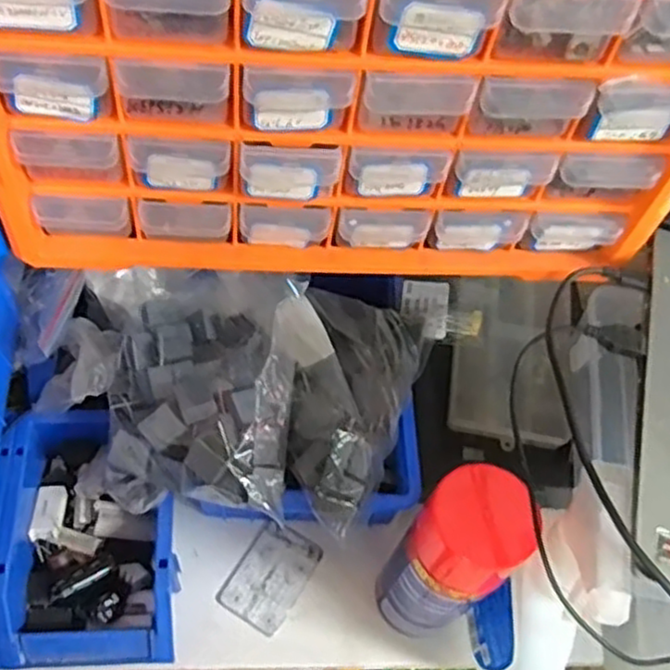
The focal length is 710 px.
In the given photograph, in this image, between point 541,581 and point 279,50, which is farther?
point 541,581

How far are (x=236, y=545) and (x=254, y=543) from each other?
1.5 centimetres

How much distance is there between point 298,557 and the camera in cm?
57.0

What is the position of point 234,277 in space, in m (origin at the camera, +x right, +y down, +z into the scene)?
(-0.081, -0.044, 0.551)

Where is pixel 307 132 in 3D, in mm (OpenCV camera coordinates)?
(-16, -101, 362)

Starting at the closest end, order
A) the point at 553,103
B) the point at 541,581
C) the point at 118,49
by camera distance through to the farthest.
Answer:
the point at 118,49, the point at 553,103, the point at 541,581

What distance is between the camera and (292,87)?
0.340 meters

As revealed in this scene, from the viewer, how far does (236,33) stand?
31.8 cm

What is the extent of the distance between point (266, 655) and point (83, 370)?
25.6 cm

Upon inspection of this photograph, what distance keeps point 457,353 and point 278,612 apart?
0.262m

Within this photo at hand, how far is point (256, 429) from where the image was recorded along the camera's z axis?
47.6cm

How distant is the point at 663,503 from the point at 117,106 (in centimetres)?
32.8

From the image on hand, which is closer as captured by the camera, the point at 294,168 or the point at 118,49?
the point at 118,49

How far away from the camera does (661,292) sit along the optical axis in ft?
1.373

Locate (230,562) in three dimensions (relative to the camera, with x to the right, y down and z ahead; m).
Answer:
(-0.087, 0.186, 0.562)

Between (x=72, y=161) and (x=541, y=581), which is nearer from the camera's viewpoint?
(x=72, y=161)

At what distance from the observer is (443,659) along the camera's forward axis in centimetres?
53.6

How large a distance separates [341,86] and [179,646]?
41.8cm

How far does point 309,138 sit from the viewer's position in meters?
0.366

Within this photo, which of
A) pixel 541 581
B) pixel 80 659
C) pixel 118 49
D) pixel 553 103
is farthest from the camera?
pixel 80 659

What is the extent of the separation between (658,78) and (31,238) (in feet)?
1.099

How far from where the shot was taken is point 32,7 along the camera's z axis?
0.295 meters

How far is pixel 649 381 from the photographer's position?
15.26 inches
